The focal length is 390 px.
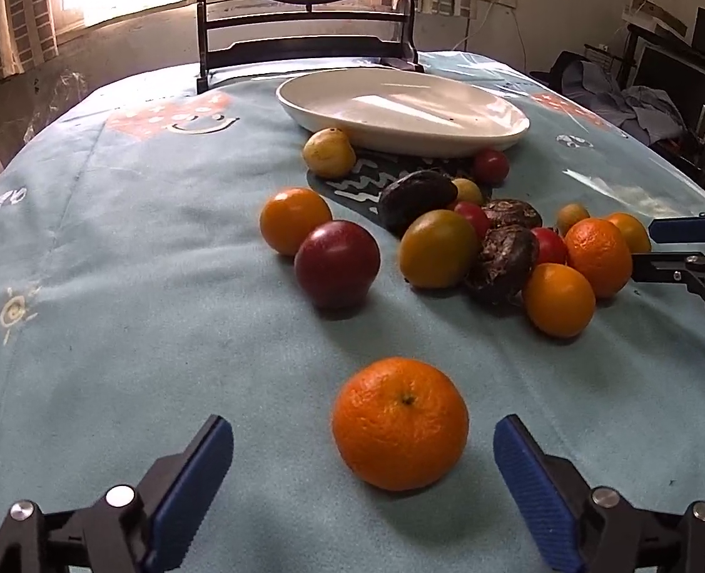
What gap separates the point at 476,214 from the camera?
206 mm

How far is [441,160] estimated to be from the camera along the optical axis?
30.3cm

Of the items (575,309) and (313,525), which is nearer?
(313,525)

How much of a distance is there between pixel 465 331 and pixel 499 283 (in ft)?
0.09

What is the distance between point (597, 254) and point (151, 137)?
0.39 metres

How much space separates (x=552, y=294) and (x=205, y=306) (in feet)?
0.54

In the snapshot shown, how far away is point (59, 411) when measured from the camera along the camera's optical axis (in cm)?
12.7

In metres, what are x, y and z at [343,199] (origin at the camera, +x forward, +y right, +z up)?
(0.257, -0.006, 0.059)

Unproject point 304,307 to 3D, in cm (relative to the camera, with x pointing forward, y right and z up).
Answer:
(18.0, -2.3, -1.0)

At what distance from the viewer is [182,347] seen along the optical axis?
15.9 centimetres

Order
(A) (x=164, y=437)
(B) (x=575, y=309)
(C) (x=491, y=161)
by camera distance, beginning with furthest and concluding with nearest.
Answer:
1. (C) (x=491, y=161)
2. (B) (x=575, y=309)
3. (A) (x=164, y=437)

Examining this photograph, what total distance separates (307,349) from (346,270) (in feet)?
0.12

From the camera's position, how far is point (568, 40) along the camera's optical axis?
117.1 centimetres

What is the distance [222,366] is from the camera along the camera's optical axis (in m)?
0.15

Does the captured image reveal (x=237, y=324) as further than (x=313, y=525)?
Yes

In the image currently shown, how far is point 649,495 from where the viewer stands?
10.3 centimetres

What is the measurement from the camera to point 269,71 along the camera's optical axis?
0.55m
